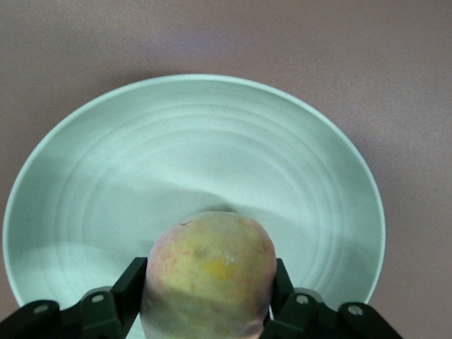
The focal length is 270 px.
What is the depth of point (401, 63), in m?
0.160
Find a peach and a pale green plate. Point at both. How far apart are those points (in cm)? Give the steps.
Peach: pixel (210, 271), depth ≈ 11.6 cm
Pale green plate: pixel (164, 150), depth ≈ 16.0 cm
Difference in the image plane ≈ 6.3 cm
Depth difference = 16.0 - 11.6 = 4.4 cm
Straight-line distance = √(difference in the image plane² + depth difference²) = √(6.3² + 4.4²) = 7.7 cm
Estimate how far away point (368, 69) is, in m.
0.160
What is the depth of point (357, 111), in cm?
16.7
